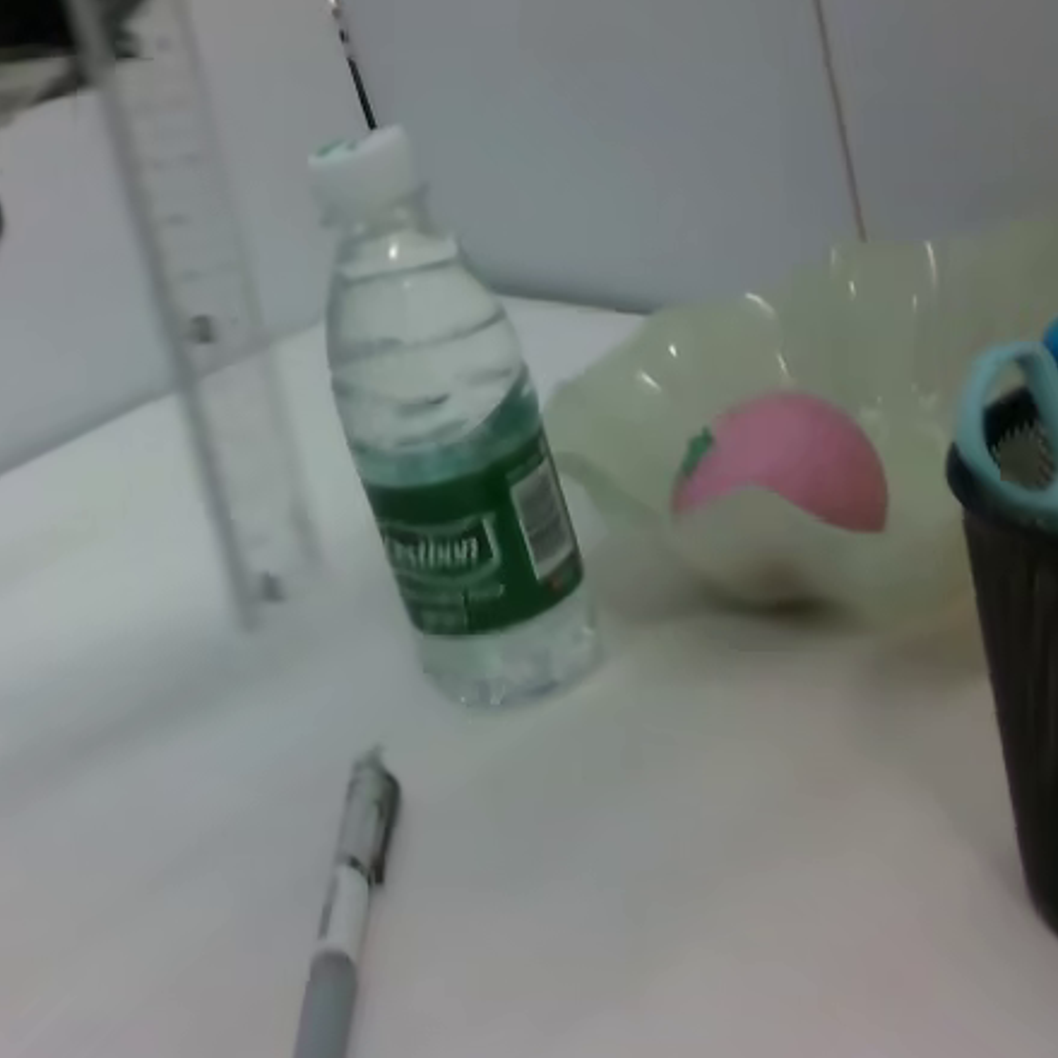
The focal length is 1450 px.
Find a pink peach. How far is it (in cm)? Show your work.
Position in the image: (782, 474)
Edges: (708, 449), (880, 468)
Span in the image = √((880 - 708)² + (468 - 449)²) = 173 px
Real span ≈ 5.2 cm
Distance from the camera = focal length × real span / span in the image = 1450 × 5.2 / 173 = 43.6 cm
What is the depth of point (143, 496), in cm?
74.9
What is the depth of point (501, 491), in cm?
43.0
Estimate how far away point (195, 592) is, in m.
0.618
